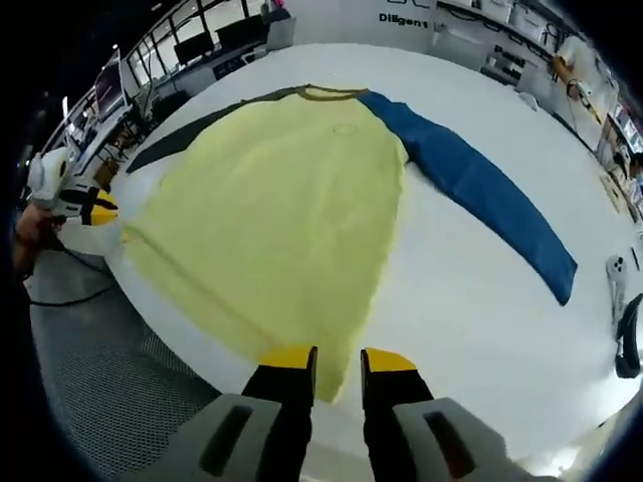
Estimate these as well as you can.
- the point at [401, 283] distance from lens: 16.2 cm.
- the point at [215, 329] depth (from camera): 15.1 cm.
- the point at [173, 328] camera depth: 15.1 cm.
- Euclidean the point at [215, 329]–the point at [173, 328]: 5.5 cm.
